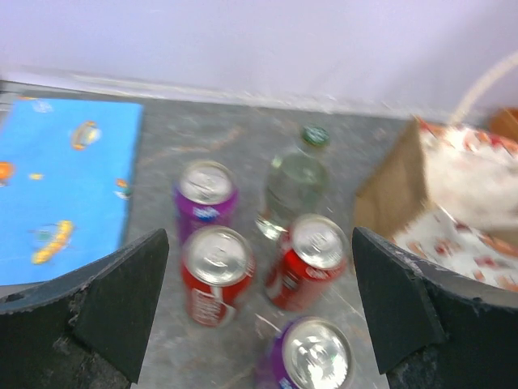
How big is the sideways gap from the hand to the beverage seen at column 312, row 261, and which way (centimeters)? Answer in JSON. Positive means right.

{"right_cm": 4.5}

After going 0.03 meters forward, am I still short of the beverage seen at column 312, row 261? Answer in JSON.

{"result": true}

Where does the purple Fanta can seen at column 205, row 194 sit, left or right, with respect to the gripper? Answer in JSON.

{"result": "left"}

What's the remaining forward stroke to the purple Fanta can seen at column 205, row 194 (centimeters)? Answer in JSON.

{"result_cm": 11.3}

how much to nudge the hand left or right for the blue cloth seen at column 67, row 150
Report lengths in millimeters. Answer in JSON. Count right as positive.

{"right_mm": -264}

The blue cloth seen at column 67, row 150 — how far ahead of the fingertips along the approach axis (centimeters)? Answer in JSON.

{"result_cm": 24.1}

